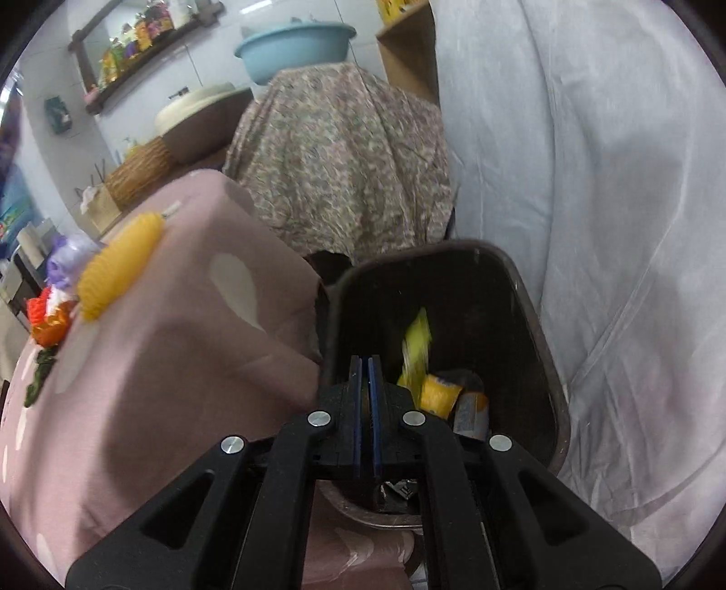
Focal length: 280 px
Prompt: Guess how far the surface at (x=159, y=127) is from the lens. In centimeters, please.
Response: 48.1 cm.

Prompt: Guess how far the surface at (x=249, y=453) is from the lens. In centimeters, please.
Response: 6.4 cm.

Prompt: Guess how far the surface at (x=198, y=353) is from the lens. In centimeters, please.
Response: 13.7 cm.

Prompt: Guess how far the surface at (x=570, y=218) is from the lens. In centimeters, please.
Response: 19.3 cm.

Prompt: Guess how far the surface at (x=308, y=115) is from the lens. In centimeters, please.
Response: 54.3 cm.

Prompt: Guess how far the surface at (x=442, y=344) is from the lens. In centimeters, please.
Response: 45.0 cm.

